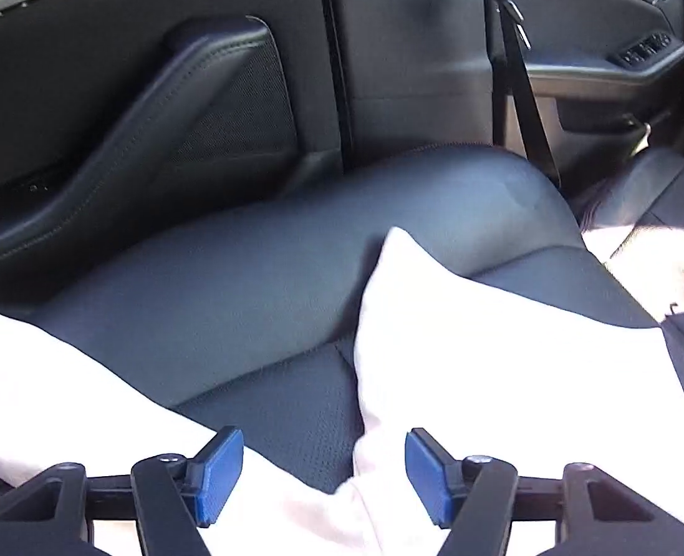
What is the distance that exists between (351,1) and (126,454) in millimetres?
374

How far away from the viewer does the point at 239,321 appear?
0.842 ft

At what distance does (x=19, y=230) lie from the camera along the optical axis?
0.271 m

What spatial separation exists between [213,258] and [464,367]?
0.552 feet

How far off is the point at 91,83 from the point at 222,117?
117 mm

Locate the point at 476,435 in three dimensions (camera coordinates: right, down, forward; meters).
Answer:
(0.077, 0.087, 0.244)

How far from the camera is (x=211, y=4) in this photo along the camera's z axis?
292 millimetres

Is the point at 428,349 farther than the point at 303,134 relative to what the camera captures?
No

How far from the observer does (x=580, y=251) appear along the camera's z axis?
0.458 metres

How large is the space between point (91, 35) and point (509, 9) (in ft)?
1.058

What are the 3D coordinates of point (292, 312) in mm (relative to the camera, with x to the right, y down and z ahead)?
(-30, 21, 278)

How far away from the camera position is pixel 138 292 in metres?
0.237

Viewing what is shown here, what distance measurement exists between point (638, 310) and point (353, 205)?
1.046 ft

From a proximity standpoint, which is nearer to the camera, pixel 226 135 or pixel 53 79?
pixel 53 79

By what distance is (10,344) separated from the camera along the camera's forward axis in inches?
7.07

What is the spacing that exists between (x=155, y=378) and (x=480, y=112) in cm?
48.7

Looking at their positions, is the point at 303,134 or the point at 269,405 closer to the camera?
the point at 269,405

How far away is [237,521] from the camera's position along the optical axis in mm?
170

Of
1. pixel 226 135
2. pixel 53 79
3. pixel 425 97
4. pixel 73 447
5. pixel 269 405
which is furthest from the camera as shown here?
pixel 425 97

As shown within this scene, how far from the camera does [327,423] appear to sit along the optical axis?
0.236 m

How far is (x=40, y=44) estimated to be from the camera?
24.0cm

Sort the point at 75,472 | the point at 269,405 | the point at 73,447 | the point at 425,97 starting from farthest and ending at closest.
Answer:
the point at 425,97, the point at 269,405, the point at 73,447, the point at 75,472

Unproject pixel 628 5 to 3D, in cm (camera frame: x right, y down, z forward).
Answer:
(48.4, -47.2, 57.1)
